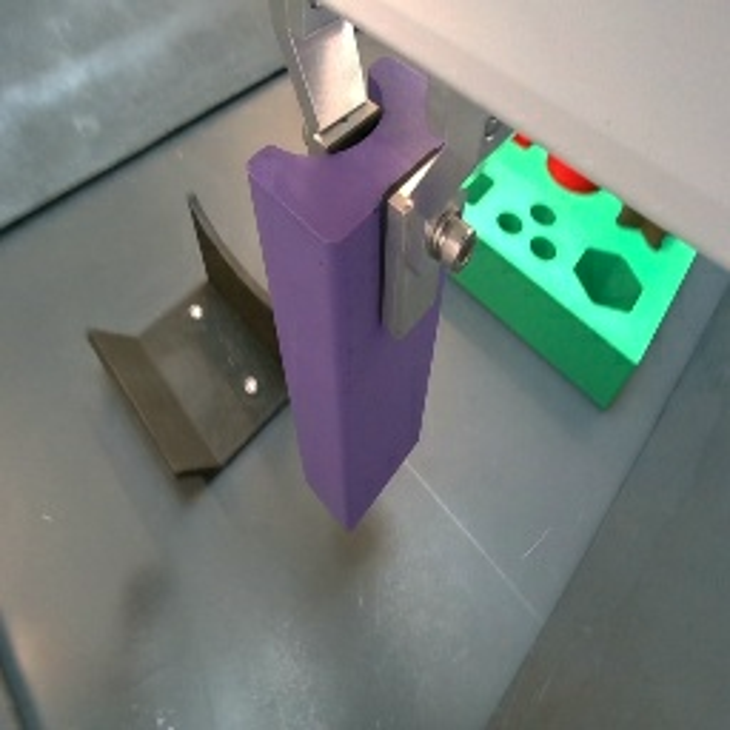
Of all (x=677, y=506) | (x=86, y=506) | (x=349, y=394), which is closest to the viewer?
(x=349, y=394)

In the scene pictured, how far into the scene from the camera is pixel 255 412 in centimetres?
33.6

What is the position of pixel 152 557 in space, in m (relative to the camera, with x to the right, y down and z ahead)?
(-0.136, 0.096, 0.294)

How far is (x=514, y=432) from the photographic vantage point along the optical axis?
0.343m

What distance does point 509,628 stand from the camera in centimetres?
28.2

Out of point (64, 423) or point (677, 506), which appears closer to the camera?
point (677, 506)

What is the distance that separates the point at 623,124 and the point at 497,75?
20mm

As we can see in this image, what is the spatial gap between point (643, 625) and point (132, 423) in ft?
1.145

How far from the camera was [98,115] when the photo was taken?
451 millimetres

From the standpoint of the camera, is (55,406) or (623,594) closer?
(623,594)

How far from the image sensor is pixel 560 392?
14.17 inches

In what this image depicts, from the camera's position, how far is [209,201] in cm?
44.6

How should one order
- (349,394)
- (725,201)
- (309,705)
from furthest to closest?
(309,705), (349,394), (725,201)

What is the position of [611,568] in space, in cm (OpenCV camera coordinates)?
(16.0, 9.6, 27.6)

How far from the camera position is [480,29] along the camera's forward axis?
0.071 metres

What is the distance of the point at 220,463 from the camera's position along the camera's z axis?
0.317m

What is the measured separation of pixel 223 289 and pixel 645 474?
0.337 m

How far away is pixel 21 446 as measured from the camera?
0.325 meters

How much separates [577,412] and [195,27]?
49.5 centimetres

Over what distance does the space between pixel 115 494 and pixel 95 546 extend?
0.028 metres

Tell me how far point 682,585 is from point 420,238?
9.19 inches

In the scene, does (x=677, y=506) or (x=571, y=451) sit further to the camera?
(x=571, y=451)

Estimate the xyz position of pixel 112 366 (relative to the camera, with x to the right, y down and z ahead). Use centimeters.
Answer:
(-17.3, 0.1, 31.3)
